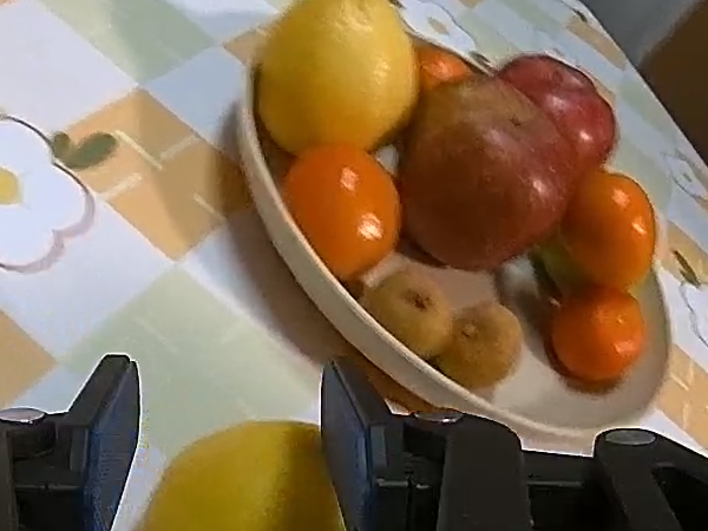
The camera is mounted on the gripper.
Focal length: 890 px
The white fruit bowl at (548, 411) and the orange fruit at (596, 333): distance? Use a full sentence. As the crow flies, the white fruit bowl at (548, 411) to the orange fruit at (596, 333) is 3.3 centimetres.
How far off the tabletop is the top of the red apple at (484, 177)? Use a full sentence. Measured up from the tabletop, the highest point of the red apple at (484, 177) is at 6.1 centimetres.
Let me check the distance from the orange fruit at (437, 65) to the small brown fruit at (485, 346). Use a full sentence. The estimated distance from the small brown fruit at (485, 346) to the orange fruit at (437, 65) is 12.6 centimetres.
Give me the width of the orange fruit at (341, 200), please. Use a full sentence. The real-world width of the orange fruit at (341, 200) is close to 3.3 centimetres.
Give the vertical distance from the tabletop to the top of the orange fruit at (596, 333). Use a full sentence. The top of the orange fruit at (596, 333) is 3.5 centimetres above the tabletop.
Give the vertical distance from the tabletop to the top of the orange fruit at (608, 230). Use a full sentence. The top of the orange fruit at (608, 230) is 6.5 centimetres above the tabletop.
